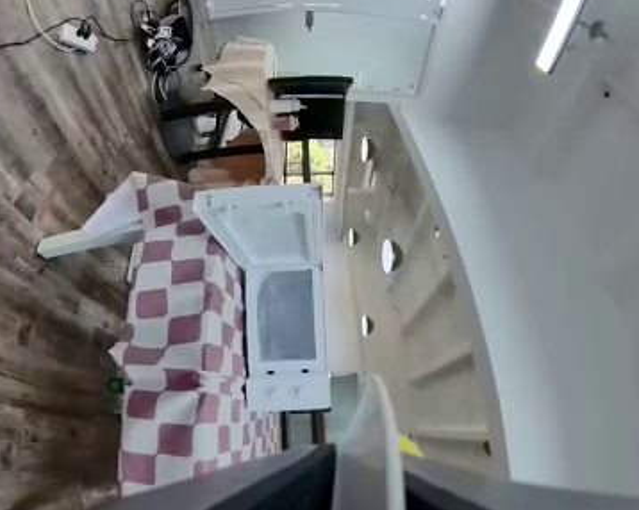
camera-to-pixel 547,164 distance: 2.48 m
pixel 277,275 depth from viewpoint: 0.83 m
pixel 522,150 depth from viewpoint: 2.79 m
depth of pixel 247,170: 2.08 m
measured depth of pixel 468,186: 2.48 m
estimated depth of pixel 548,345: 1.57 m
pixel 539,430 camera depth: 1.24 m
